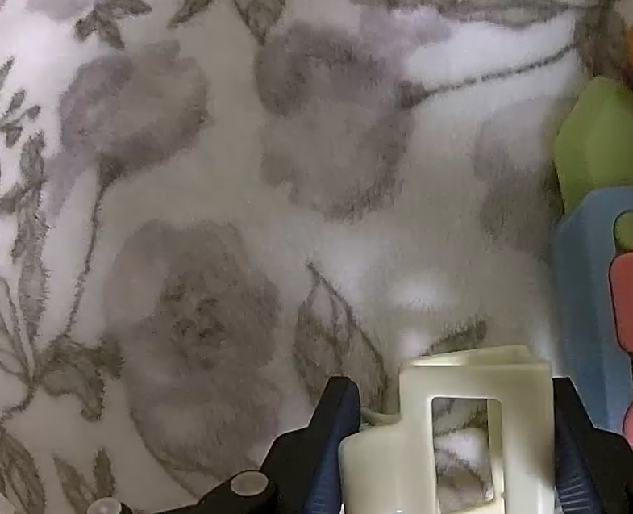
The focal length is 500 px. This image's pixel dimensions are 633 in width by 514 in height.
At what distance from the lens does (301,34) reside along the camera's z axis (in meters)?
0.147

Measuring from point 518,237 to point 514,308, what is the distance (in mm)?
20

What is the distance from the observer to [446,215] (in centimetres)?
13.4

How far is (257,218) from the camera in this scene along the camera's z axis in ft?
0.472

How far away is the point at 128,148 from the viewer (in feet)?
0.507

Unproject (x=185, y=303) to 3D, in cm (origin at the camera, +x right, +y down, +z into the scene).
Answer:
(-4.0, 1.4, 14.6)

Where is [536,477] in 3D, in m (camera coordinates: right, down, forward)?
(0.046, 0.049, 0.093)

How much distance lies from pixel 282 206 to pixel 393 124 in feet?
0.130

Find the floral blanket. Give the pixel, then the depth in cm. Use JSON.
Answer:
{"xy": [165, 114], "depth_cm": 15.3}

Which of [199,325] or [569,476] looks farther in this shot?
[199,325]

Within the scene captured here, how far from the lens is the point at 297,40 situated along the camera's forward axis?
0.481ft

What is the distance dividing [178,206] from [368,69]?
0.232 ft

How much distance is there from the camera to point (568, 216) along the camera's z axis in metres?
0.116

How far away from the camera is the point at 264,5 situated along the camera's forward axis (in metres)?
0.150

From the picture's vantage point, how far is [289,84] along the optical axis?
5.73 inches

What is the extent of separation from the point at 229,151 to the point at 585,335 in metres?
0.114

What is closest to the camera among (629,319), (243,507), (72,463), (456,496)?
(243,507)

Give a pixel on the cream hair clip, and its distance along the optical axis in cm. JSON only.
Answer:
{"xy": [456, 476], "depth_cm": 12.8}

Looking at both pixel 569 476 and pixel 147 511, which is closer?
pixel 569 476
